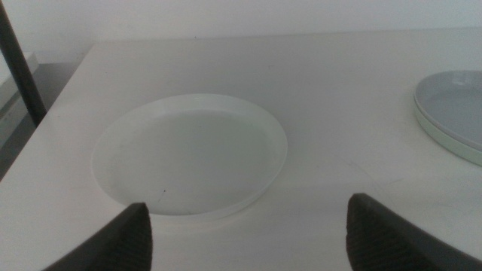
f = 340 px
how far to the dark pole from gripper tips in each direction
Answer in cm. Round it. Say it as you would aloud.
left by twenty-five centimetres / up by two centimetres / forward by twenty-seven centimetres
